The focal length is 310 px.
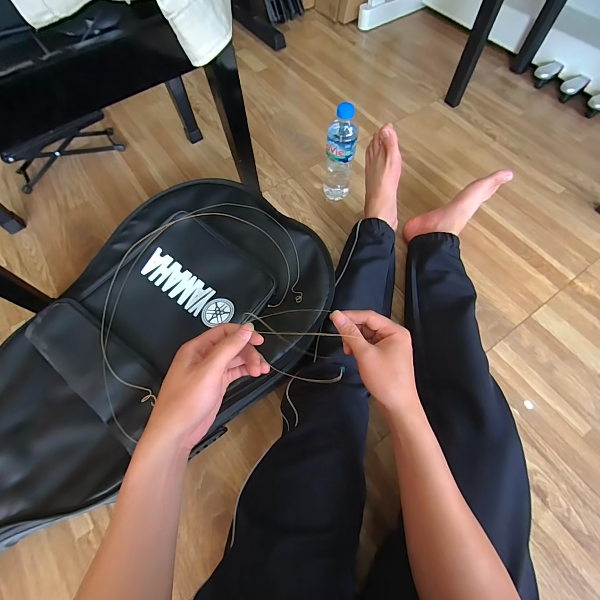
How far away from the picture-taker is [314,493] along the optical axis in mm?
370

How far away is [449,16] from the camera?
3.530 ft

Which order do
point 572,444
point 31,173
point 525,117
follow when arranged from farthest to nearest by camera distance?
point 525,117 > point 31,173 > point 572,444

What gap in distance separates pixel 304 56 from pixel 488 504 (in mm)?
1292

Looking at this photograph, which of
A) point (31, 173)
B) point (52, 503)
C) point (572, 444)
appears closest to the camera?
point (52, 503)

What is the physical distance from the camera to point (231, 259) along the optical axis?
53.8 centimetres

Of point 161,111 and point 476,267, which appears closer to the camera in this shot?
point 476,267

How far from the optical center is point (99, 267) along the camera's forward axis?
1.773ft

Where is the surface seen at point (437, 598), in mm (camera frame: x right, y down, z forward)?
(135, 294, 302)

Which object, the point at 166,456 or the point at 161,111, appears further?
the point at 161,111

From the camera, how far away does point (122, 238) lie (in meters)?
0.57

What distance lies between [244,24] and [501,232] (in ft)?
3.70

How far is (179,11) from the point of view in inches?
13.31

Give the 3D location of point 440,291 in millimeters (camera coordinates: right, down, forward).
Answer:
(253, -16, 555)

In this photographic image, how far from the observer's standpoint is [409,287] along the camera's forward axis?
1.972 ft

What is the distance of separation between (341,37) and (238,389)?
1264 millimetres

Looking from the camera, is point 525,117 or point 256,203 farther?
point 525,117

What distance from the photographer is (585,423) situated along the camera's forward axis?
522 mm

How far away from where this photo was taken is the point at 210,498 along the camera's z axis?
0.50 meters

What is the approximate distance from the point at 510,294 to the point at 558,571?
45.2 centimetres

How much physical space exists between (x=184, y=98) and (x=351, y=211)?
512 mm

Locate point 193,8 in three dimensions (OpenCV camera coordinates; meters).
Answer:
(-0.119, -0.325, 0.342)

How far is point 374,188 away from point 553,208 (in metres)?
0.46
